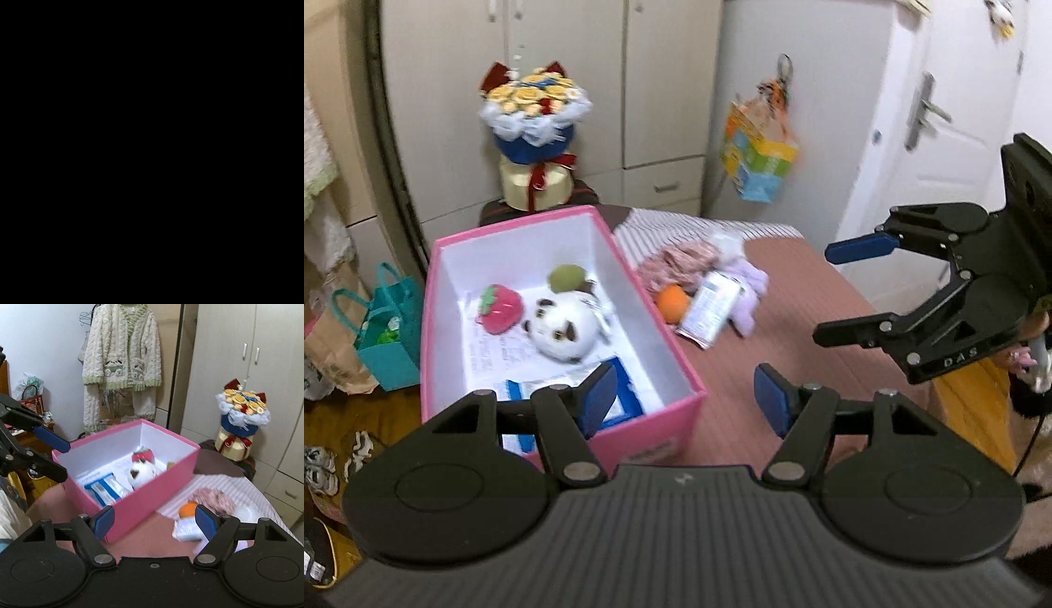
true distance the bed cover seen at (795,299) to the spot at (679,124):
87 cm
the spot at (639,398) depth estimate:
33 cm
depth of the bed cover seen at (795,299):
48 cm
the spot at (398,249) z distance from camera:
92 cm
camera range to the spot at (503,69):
61 cm
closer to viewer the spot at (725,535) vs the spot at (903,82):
the spot at (725,535)
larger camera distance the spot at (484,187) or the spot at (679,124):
the spot at (679,124)
